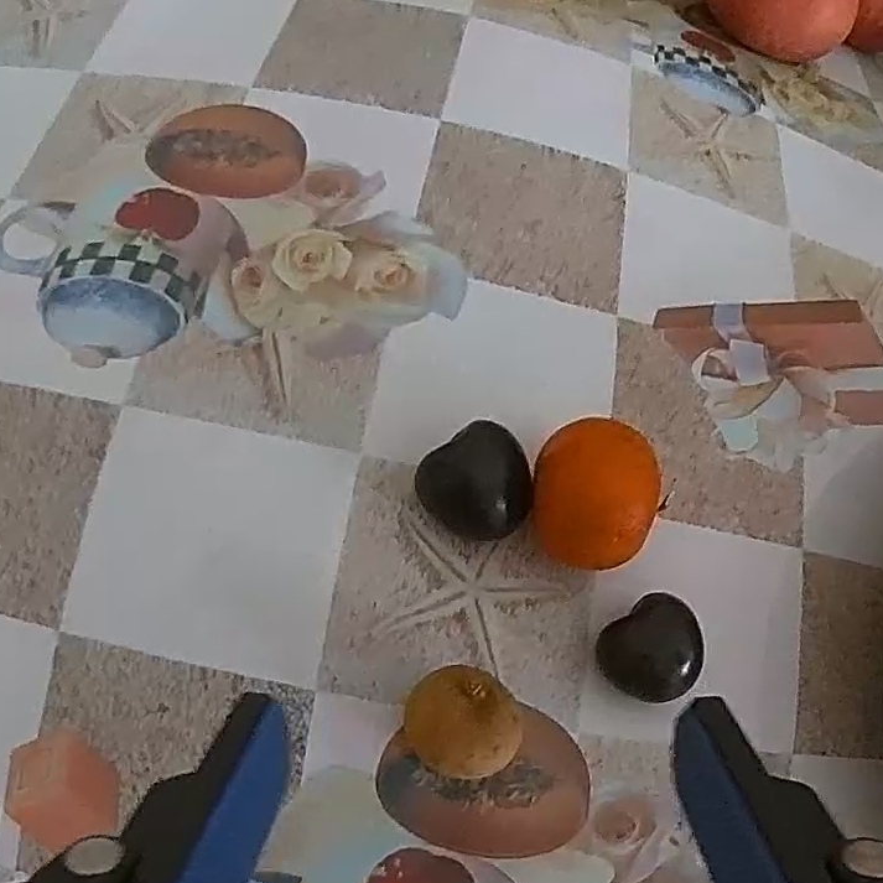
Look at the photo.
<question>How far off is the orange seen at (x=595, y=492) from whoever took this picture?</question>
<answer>6.7in</answer>
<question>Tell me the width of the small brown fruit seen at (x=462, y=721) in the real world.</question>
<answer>1.0in</answer>
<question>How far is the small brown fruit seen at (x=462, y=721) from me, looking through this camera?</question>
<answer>6.2in</answer>
